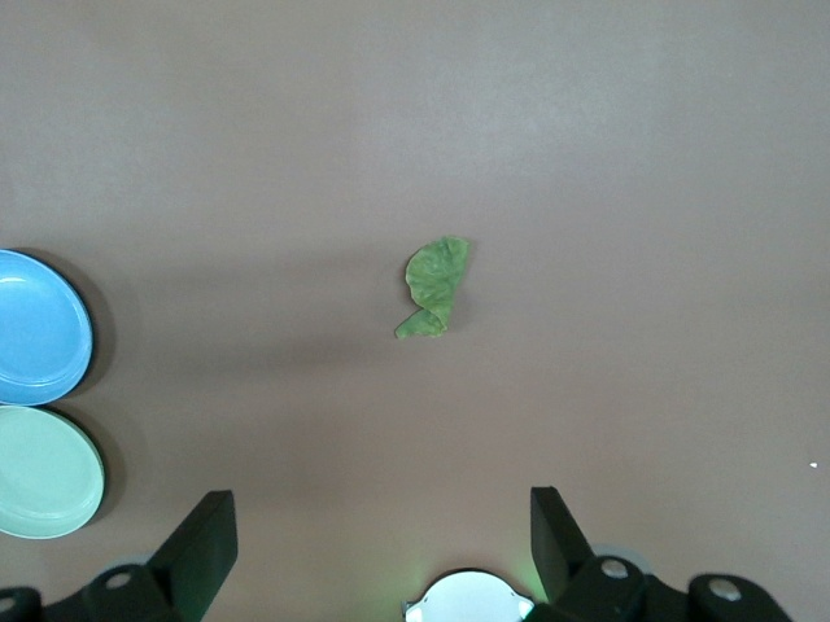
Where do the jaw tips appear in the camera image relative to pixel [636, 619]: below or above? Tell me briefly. In the camera image, the jaw tips are above pixel [636, 619].
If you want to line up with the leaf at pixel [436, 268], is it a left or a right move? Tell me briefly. My answer: right.
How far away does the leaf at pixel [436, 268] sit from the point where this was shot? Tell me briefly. 59.7 cm.
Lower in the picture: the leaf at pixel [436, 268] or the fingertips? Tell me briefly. In the picture, the fingertips appear lower than the leaf at pixel [436, 268].
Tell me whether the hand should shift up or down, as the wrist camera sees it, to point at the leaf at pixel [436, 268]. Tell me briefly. Up, toward the leaf at pixel [436, 268].
